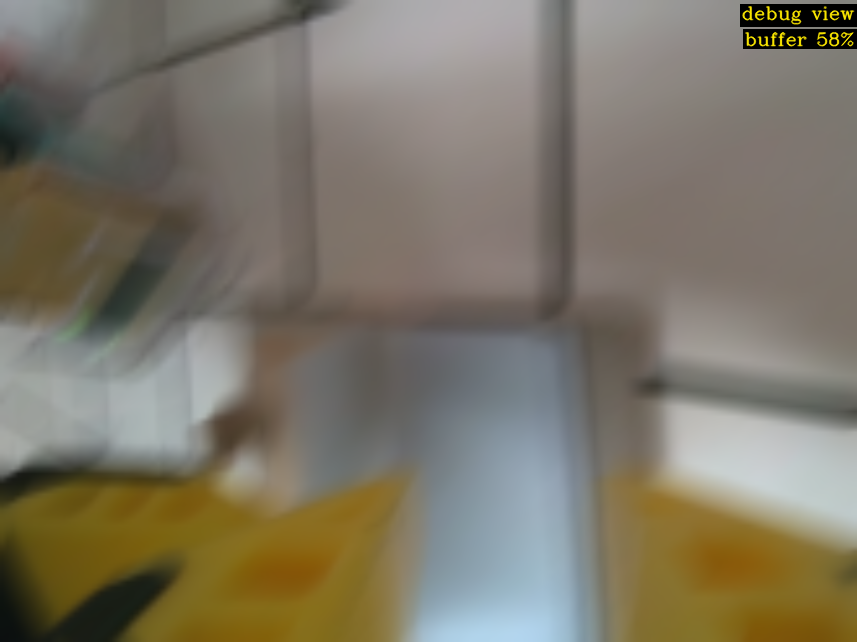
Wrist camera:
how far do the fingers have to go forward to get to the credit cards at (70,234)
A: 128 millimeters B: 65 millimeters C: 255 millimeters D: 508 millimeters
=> A: 128 millimeters
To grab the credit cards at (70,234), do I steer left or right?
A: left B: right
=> A: left
